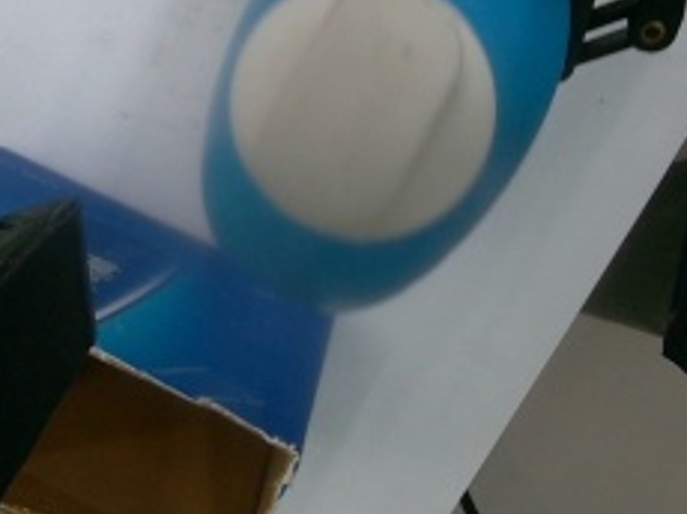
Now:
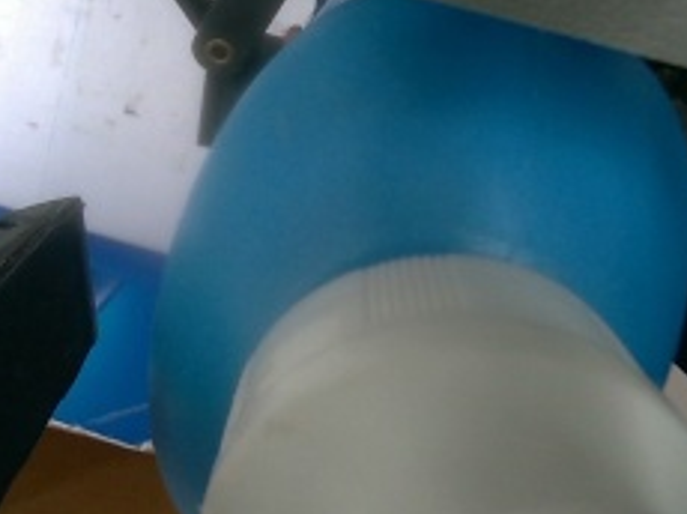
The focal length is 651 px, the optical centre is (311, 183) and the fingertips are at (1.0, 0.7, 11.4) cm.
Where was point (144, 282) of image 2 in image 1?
[198, 269]
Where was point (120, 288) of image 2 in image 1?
[175, 276]
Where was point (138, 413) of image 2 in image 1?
[200, 374]
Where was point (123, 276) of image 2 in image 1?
[181, 263]
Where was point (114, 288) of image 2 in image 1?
[169, 276]
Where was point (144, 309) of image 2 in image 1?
[199, 294]
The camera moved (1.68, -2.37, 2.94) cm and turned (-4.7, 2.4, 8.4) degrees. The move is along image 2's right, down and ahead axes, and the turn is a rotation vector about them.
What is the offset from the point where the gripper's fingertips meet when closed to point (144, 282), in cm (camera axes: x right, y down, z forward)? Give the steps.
In image 1: (198, 269)
Lens distortion: small
Without the rotation = (198, 269) rotated by (4.7, -2.4, -8.4) degrees = (181, 233)
Shift in y = 233 − 282 = -49 px
Pixels from centre = 233 − 183 = 50 px
Depth = (focal length × move down − pixels from centre × move ahead) / shift = (651 × (-2.37) − 50 × 2.94) / (-49) = (-1542.87 − 147) / (-49) = -1689.87 / (-49) = 34.5 cm
Right of the camera = (x − centre x) × depth / focal length = (144 − 311) × 34.5 / 651 = -8.9 cm
Down from the camera = (y − centre y) × depth / focal length = (282 − 183) × 34.5 / 651 = 5.2 cm
Offset = (right, down, depth) − fingertips = (-8.9, 5.2, 34.5) − (1.0, 0.7, 11.4) = (-9.9, 4.5, 23.1) cm
Between the fingers? no
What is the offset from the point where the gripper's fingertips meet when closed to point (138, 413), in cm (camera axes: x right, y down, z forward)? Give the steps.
In image 1: (200, 374)
Lens distortion: small
Without the rotation = (200, 374) rotated by (4.7, -2.4, -8.4) degrees = (199, 334)
Shift in y = 334 − 413 = -79 px
Pixels from centre = 334 − 183 = 151 px
Depth = (focal length × move down − pixels from centre × move ahead) / shift = (651 × (-2.37) − 151 × 2.94) / (-79) = (-1542.87 − 443.94) / (-79) = -1986.81 / (-79) = 25.1 cm
Right of the camera = (x − centre x) × depth / focal length = (138 − 311) × 25.1 / 651 = -6.7 cm
Down from the camera = (y − centre y) × depth / focal length = (413 − 183) × 25.1 / 651 = 8.9 cm
Offset = (right, down, depth) − fingertips = (-6.7, 8.9, 25.1) − (1.0, 0.7, 11.4) = (-7.7, 8.2, 13.7) cm
Between the fingers? no
